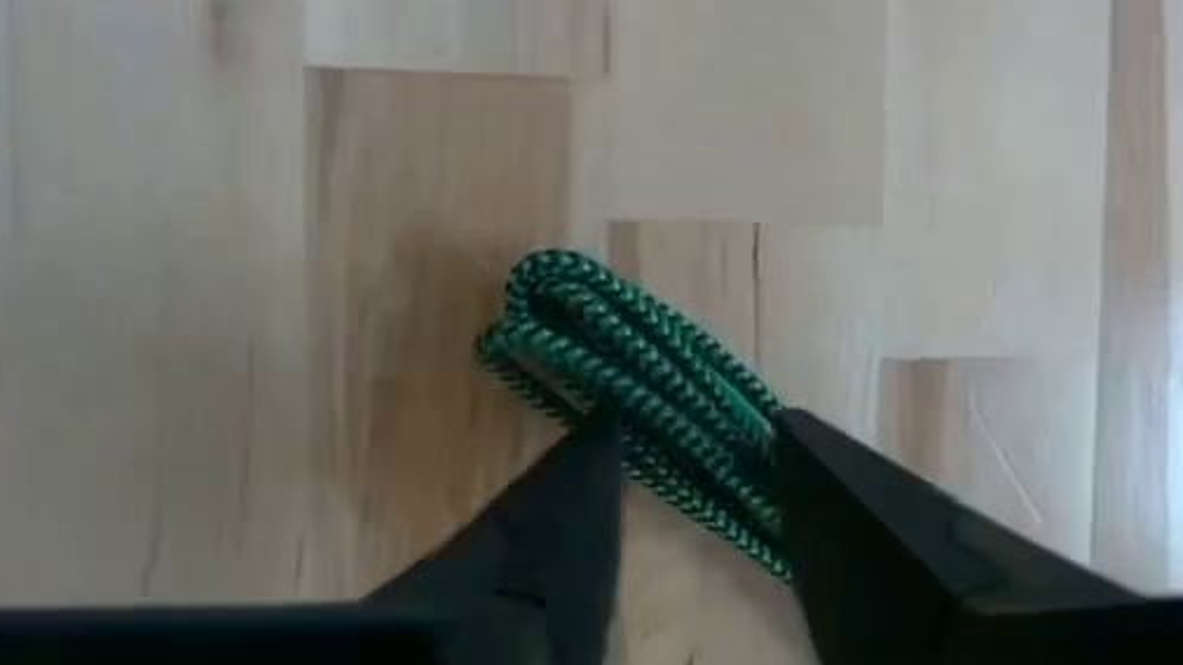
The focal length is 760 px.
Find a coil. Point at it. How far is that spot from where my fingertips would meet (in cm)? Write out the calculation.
Where the fingertips would meet: at (709, 437), depth ≈ 10.9 cm
Coil: at (572, 319), depth ≈ 9.8 cm
Ahead = object depth − fingertip depth = 9.8 − 10.9 = -1.1 cm
Right of the fingertips ≈ -1.9 cm
Down from the fingertips ≈ -1.7 cm
Distance = √(ahead² + right² + down²) = √((-1.1)² + (-1.9)² + (-1.7)²) = 2.8 cm
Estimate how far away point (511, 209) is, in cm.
11.0
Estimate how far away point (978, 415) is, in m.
0.13
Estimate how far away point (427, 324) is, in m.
0.11
